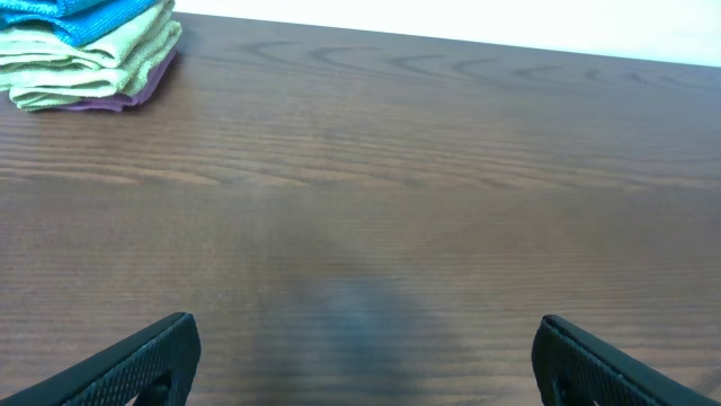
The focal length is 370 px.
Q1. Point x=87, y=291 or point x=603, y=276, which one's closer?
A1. point x=87, y=291

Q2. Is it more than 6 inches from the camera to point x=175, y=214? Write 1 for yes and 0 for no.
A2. 1

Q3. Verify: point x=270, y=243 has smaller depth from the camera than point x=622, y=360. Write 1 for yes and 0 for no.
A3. 0

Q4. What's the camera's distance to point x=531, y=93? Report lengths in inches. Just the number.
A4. 20.3

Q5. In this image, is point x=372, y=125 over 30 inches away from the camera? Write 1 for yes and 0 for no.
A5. 0

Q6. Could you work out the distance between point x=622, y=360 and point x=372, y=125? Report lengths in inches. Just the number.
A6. 13.7

